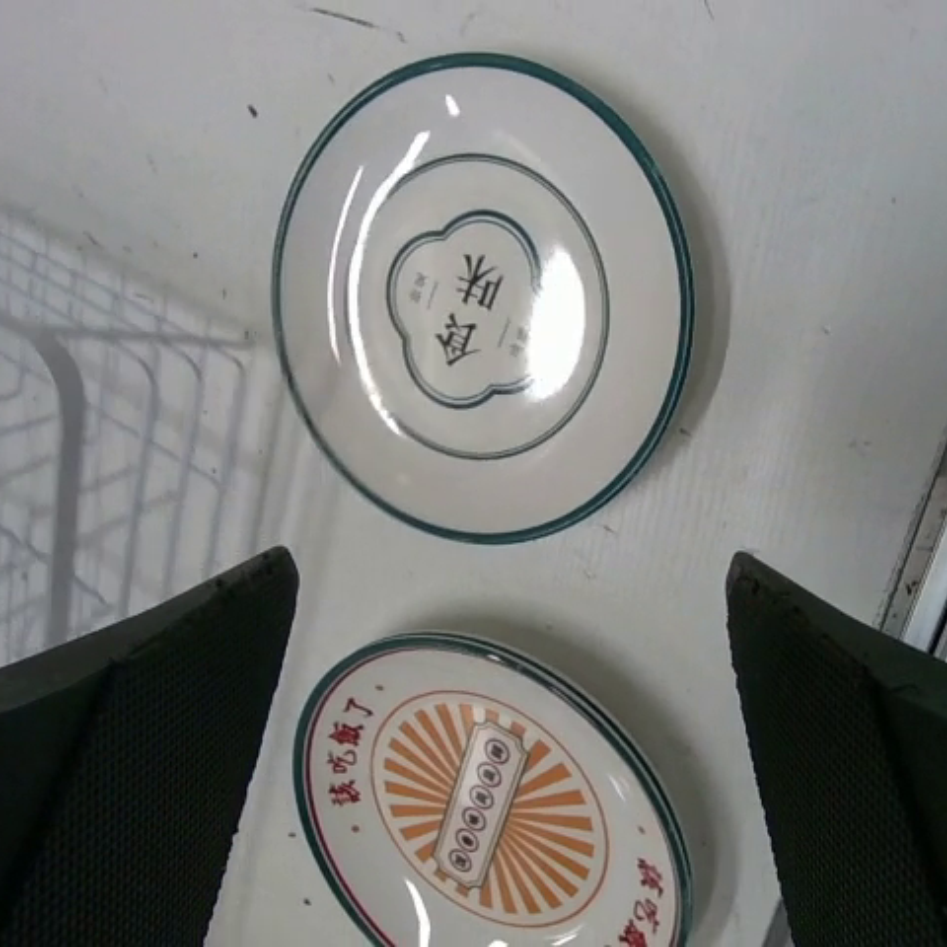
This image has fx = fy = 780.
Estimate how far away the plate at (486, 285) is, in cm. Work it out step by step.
Physical size ~ 18.9 cm
Edge pixels: (482, 54), (482, 541)
Size in the image = 541 - 54 = 487 px
Depth = focal length * physical size / size in the image = 780 * 18.9 / 487 = 30.3 cm
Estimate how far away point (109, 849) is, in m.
0.087
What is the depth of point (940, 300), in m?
0.240
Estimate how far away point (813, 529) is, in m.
0.274
